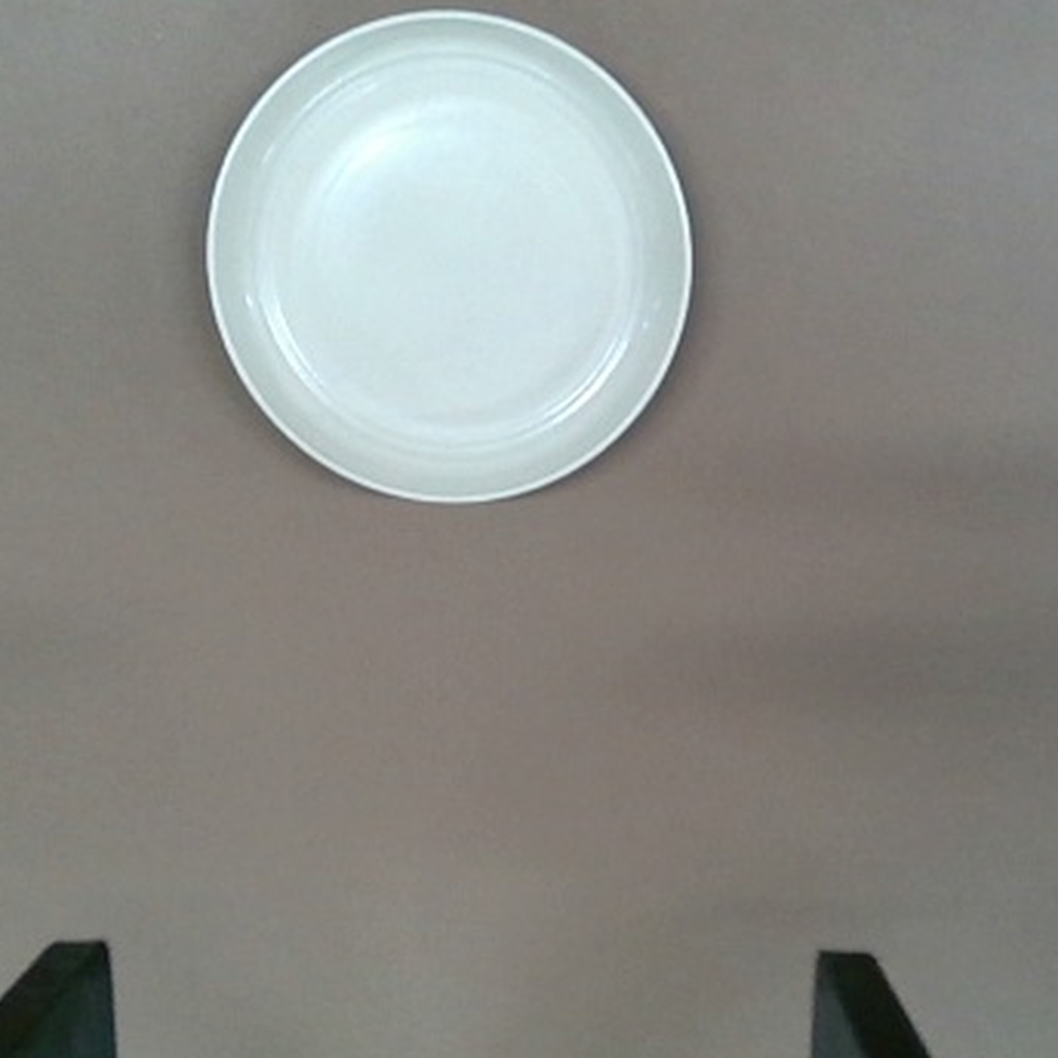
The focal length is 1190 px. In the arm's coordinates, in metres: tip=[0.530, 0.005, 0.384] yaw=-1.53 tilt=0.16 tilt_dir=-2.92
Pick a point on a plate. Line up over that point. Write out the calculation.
Plate: pixel (453, 259)
Where the gripper would land: (492, 445)
Error right in the picture ~ -0.014 m
Error up in the picture ~ 0.080 m
Picture right, in the arm's axes = (cos(yaw), sin(yaw)) = (cos(-1.53), sin(-1.53)) = (0.041, -0.999)
Picture up, in the arm's axes = (-sin(yaw), cos(yaw)) = (0.999, 0.041)
Move = error right * picture right + error up * picture up = -0.014 * (0.041, -0.999) + 0.080 * (0.999, 0.041) = (0.079, 0.017) m
Target = tip + move = (0.530, 0.005) + (0.079, 0.017) = (0.609, 0.022) m
Length of the move = sqrt(0.079**2 + 0.017**2) = 0.081 m
Lined up already (within 0.02 m)? 0.081 >= 0.02, so no
